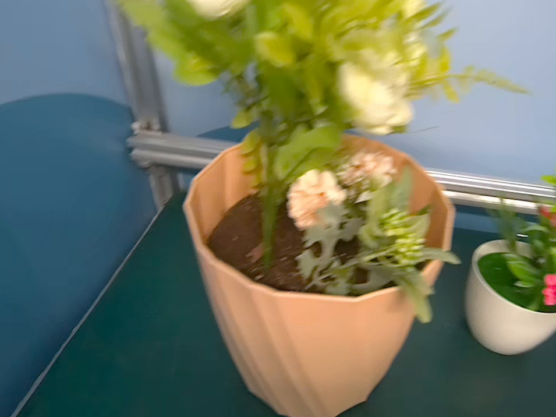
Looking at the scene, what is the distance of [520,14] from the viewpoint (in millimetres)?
387

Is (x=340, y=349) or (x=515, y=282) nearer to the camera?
(x=340, y=349)

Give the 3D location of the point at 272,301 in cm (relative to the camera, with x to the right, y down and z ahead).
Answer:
(-0.2, 5.0, 22.3)

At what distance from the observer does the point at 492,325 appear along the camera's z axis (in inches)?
13.60

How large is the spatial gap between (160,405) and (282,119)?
25.9 cm

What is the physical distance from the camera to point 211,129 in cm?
53.7

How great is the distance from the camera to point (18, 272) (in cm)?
39.8

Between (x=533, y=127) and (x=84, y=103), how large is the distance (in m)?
0.522

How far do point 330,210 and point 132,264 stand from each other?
0.310 metres

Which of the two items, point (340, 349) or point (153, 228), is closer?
point (340, 349)

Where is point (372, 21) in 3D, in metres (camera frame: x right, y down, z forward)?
(0.051, -0.091, 0.201)

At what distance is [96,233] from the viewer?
0.488 m

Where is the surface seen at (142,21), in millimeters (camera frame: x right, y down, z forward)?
(-74, -97, 228)

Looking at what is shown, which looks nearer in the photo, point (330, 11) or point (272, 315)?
point (330, 11)

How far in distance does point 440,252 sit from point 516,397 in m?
0.208

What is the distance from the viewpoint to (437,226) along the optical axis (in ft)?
0.848

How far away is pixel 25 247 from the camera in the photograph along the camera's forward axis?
0.402 metres

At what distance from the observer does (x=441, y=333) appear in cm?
38.7

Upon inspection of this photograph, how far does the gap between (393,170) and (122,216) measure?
37.0 cm

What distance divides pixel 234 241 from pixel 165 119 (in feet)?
0.921

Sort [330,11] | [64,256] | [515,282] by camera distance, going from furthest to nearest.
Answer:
1. [64,256]
2. [515,282]
3. [330,11]

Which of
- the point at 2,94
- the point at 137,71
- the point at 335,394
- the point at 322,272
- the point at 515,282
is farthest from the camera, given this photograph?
the point at 137,71

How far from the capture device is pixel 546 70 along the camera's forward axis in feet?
1.340
